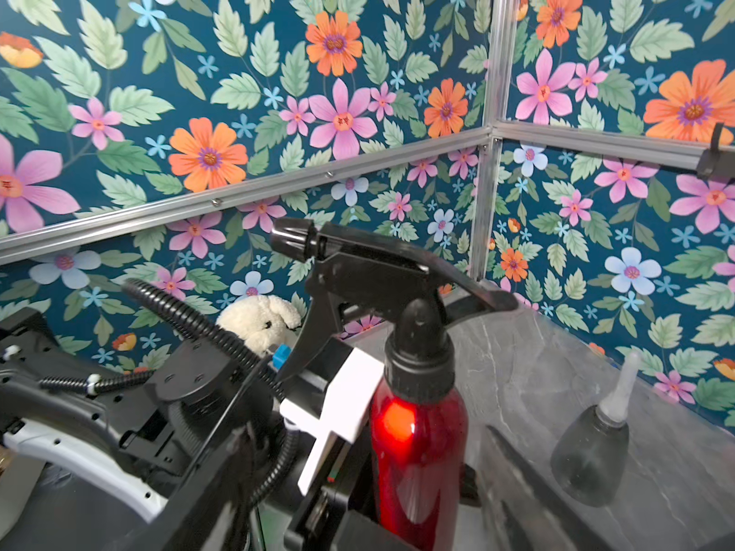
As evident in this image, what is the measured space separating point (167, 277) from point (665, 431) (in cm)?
89.7

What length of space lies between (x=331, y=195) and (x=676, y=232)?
59.6 centimetres

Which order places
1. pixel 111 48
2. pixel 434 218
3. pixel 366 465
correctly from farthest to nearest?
pixel 434 218
pixel 111 48
pixel 366 465

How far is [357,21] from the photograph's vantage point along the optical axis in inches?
20.57

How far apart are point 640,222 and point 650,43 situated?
261mm

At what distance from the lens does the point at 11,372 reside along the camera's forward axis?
0.268 m

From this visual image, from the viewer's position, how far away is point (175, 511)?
0.203 ft

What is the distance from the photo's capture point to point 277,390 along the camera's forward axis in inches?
6.92

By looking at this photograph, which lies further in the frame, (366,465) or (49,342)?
(49,342)

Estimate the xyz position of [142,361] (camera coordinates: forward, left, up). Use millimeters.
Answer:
(584, 436, -155)

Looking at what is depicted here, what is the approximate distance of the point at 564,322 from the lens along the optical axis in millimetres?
755

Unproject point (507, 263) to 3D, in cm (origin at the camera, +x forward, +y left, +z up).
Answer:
(85.6, -37.8, 3.1)

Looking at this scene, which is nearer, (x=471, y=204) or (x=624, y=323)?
(x=624, y=323)

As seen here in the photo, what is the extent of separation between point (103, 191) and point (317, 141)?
350 mm

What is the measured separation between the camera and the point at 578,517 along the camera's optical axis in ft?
0.219

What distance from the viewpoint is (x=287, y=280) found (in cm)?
67.0

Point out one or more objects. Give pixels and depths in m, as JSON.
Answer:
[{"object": "translucent nozzle", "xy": [620, 386], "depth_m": 0.401}]

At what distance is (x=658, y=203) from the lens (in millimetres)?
533
